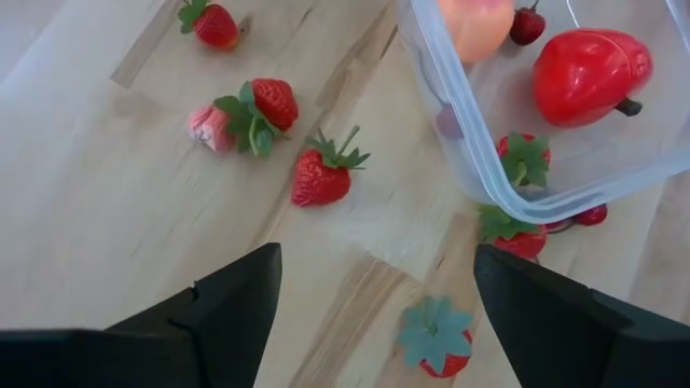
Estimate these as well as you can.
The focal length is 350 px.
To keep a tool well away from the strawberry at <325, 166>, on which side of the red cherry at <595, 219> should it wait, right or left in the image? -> right
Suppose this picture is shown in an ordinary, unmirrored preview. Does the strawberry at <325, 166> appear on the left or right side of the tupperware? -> left
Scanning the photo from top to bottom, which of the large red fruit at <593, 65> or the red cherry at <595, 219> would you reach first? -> the large red fruit
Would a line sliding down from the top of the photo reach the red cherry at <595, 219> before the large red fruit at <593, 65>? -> no
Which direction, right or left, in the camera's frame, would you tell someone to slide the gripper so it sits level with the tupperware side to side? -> right
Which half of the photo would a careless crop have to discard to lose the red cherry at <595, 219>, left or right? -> right
